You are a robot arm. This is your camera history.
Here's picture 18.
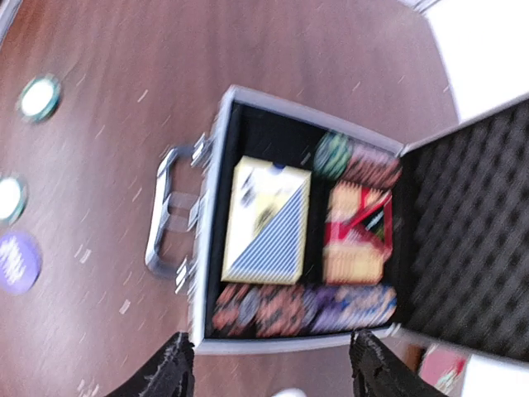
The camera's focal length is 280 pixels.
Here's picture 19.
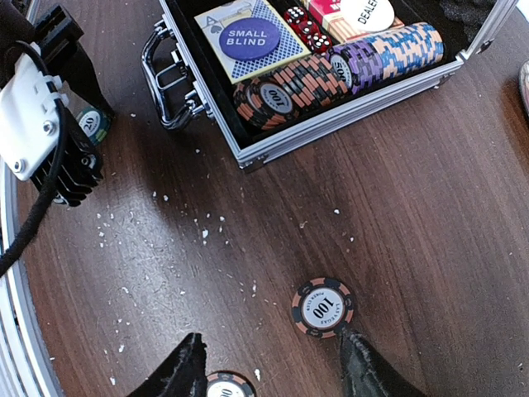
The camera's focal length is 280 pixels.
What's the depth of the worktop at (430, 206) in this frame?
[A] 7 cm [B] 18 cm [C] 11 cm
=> [B]
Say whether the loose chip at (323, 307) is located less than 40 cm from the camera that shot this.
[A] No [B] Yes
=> [B]
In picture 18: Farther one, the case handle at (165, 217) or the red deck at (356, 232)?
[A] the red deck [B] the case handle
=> [A]
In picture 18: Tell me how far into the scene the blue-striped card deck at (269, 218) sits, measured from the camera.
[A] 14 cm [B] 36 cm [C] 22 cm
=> [C]
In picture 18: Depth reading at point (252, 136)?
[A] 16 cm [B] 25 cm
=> [B]
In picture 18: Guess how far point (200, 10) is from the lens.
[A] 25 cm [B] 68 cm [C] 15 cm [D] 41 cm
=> [A]
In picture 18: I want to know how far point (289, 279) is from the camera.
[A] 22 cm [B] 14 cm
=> [A]
